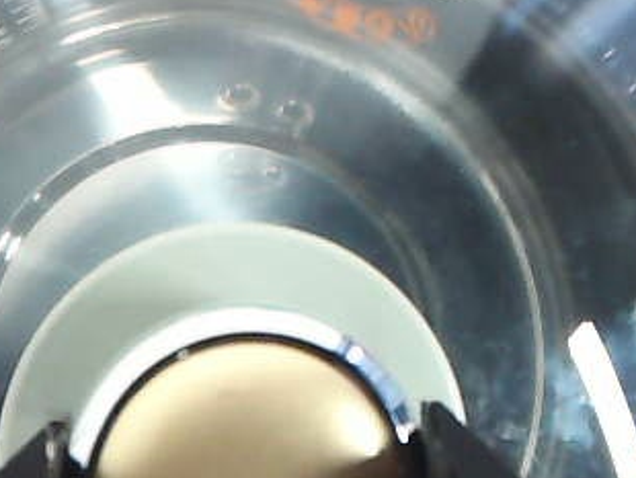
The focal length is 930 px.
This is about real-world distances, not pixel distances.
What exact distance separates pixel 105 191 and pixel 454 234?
0.341 ft

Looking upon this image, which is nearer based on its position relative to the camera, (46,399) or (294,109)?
(46,399)

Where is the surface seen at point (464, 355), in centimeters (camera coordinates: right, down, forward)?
(4.3, 3.5, 28.0)

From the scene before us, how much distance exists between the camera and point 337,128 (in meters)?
0.269

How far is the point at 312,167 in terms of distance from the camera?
0.924 ft

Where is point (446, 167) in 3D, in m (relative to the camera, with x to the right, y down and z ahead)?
(0.037, -0.021, 0.274)

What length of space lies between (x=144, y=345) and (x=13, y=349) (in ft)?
0.524

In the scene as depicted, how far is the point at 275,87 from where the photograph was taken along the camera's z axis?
9.88 inches

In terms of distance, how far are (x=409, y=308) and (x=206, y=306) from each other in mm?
41

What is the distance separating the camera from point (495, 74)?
217 millimetres

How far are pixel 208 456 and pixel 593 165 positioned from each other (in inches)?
5.43

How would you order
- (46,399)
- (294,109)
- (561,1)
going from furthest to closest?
(294,109), (561,1), (46,399)

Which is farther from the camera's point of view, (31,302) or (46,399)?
(31,302)

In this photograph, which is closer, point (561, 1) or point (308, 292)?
point (308, 292)

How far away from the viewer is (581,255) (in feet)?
0.790

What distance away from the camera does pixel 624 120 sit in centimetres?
20.8

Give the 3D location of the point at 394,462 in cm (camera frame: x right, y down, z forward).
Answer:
(0.9, 2.8, 11.7)

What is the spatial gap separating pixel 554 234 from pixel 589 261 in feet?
0.065

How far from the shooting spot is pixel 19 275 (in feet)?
0.863

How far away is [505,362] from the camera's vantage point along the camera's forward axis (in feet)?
0.904

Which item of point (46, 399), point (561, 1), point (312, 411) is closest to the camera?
point (312, 411)

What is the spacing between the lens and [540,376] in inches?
10.65
